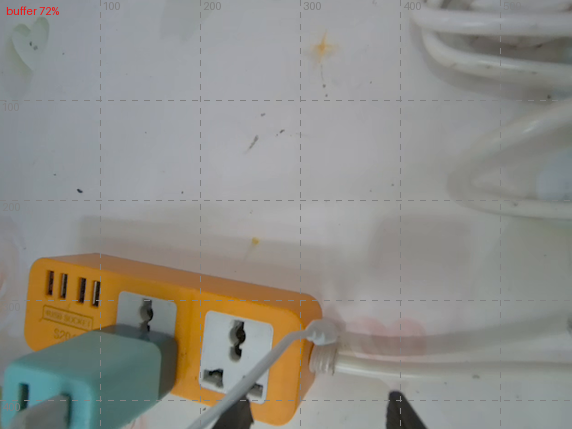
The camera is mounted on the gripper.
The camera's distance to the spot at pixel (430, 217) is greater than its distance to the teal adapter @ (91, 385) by 2.9 cm.
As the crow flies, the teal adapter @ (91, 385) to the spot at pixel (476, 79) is 19.8 cm.
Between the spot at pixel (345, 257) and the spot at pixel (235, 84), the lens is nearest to the spot at pixel (345, 257).
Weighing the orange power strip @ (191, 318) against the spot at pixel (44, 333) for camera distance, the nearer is the orange power strip @ (191, 318).
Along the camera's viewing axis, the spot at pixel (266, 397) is 13.3 cm out.
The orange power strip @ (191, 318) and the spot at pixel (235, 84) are 12.1 cm apart.
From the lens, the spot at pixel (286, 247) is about 16.7 cm away.
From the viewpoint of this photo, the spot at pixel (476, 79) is 13.9 cm away.
